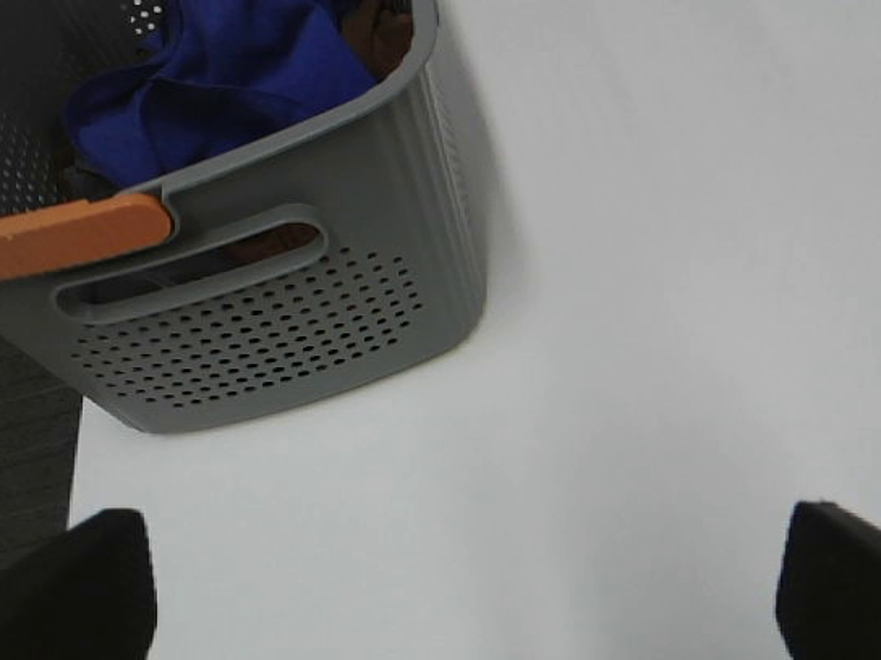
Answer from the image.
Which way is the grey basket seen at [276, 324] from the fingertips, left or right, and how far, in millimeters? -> Close to 90 millimeters left.
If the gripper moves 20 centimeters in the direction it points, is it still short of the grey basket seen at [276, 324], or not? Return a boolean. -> true
